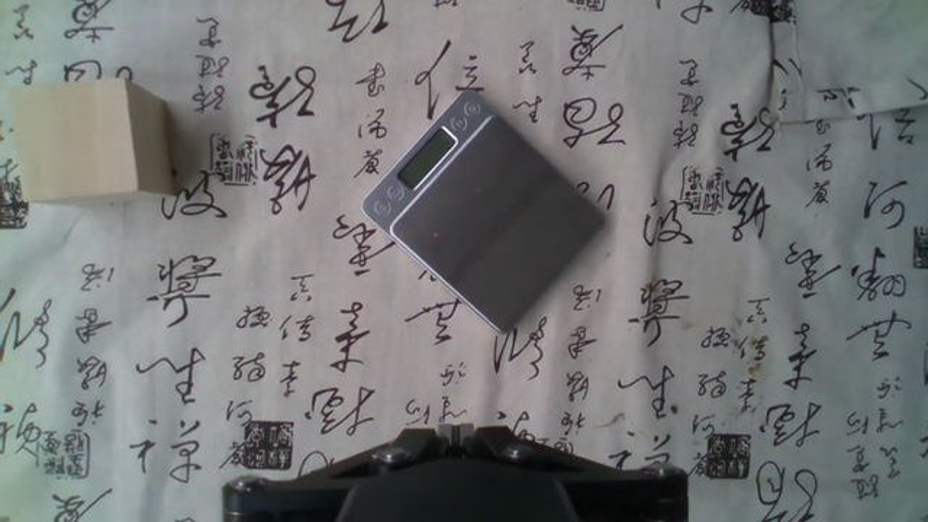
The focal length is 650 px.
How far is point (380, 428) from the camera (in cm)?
41.8
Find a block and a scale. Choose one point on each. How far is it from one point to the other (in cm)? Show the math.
Block: at (89, 123), depth ~ 34.2 cm
Scale: at (471, 203), depth ~ 41.0 cm
Difference across the image ~ 20.2 cm
Depth difference = 41.0 - 34.2 = 6.8 cm
Total distance = sqrt(difference across the image**2 + depth difference**2) = sqrt(20.2**2 + 6.8**2) = 21.3 cm
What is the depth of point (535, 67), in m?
0.422
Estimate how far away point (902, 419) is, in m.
0.455
